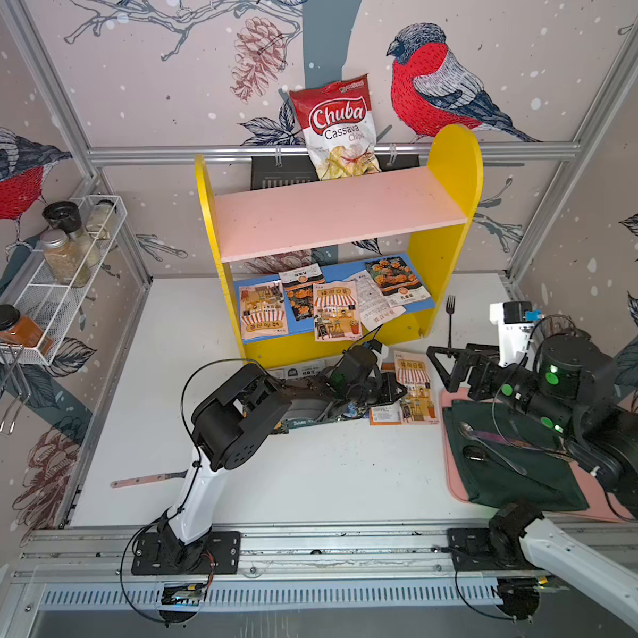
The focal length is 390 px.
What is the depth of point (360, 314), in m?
0.95
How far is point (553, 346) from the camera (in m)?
0.46
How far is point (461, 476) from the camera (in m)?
0.83
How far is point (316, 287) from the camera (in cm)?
99.7
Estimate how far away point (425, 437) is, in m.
0.90
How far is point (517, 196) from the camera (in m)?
1.11
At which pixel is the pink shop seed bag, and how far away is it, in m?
(337, 318), 0.941 m
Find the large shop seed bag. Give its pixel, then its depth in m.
(263, 305), 0.963 m
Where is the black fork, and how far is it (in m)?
(451, 300), 1.157 m
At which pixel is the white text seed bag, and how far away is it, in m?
(375, 312), 0.947 m
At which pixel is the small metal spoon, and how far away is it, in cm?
(471, 436), 88.3 cm
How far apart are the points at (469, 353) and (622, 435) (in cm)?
18.1
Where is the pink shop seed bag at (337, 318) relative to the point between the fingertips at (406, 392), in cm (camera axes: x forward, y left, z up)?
3.1, 16.1, 17.3
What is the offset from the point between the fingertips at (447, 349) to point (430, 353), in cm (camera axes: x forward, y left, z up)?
-3.5, 3.9, -0.3
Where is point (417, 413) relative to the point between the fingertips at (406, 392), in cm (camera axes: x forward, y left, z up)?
-0.5, -2.4, -5.0
